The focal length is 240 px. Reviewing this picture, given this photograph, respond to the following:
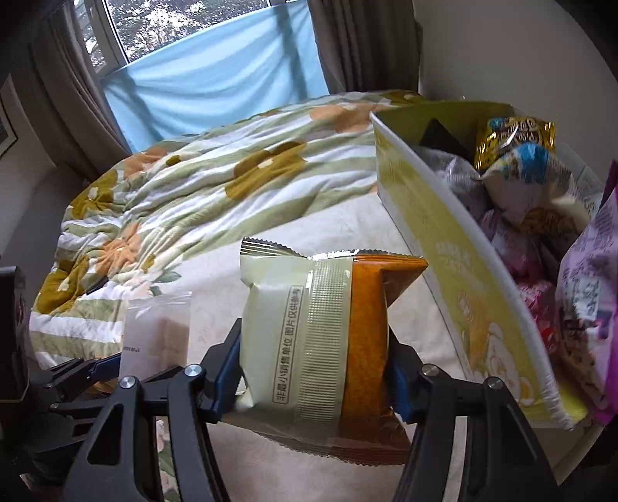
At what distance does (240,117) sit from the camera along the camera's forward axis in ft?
3.802

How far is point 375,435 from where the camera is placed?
0.072 m

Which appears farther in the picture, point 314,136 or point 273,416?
point 314,136

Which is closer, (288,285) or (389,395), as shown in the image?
(389,395)

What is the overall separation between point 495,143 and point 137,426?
0.347 meters

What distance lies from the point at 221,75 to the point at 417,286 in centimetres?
140.0

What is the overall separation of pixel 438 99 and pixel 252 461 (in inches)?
59.78

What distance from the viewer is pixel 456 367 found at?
0.173m

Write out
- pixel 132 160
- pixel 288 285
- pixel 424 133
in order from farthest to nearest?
pixel 132 160, pixel 424 133, pixel 288 285

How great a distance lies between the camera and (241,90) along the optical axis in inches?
40.86

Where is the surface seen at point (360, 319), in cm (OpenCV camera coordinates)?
(2.0, 2.1, 8.7)

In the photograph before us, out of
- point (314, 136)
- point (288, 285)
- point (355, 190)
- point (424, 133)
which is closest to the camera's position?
point (288, 285)

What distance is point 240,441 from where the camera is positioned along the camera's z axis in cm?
17.4

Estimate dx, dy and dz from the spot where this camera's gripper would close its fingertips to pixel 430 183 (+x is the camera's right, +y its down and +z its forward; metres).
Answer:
(0.080, -0.090, 0.008)

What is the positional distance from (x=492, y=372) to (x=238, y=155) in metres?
0.849

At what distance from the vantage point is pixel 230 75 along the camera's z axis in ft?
3.095

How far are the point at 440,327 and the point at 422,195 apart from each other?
126mm

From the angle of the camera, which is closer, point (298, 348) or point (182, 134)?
point (298, 348)

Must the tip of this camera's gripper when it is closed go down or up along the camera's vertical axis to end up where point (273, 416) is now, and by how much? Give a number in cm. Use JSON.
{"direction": "down", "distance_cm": 2.1}

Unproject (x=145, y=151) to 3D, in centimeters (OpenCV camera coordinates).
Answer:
(-81.8, -56.1, 88.1)

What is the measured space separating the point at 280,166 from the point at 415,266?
63.1cm

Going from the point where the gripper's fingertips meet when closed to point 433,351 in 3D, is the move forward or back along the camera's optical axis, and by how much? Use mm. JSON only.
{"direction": "forward", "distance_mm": 58}

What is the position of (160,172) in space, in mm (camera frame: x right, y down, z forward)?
(-609, -373, 781)

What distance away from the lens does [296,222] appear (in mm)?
303

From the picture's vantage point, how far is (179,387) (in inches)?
2.48

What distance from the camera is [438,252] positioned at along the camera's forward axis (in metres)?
0.166

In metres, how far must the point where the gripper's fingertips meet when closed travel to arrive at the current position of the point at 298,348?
0.046
